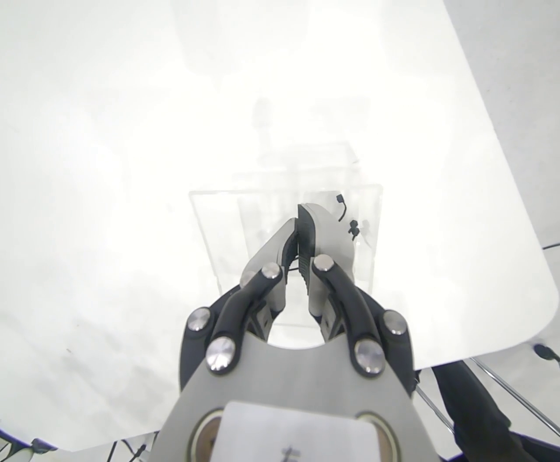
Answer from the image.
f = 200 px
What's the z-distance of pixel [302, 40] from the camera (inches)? The distance from the camera to pixel [302, 40] is 3.9 in.
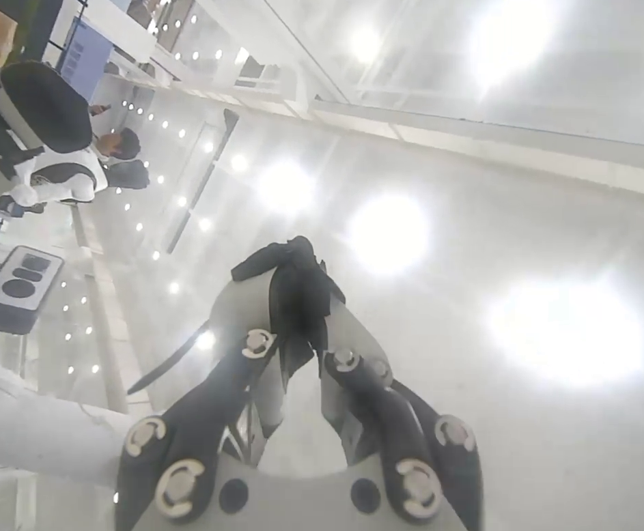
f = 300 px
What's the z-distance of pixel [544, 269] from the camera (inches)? The distance from the camera to pixel [544, 269] is 145.2 in.
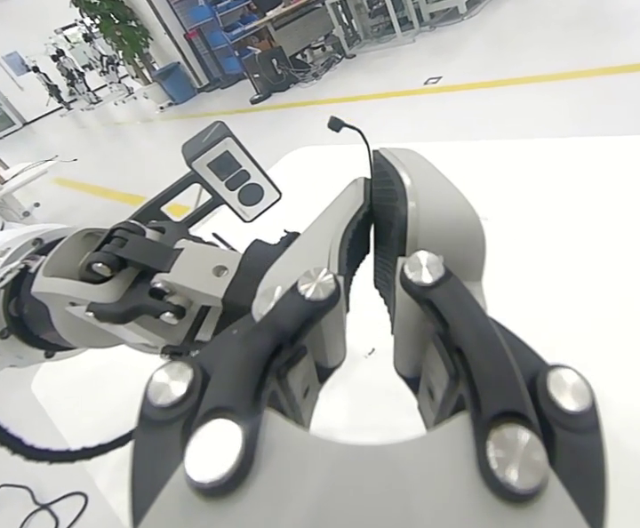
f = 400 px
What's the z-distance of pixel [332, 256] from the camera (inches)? The distance from the camera to pixel [332, 256] is 3.9 in.
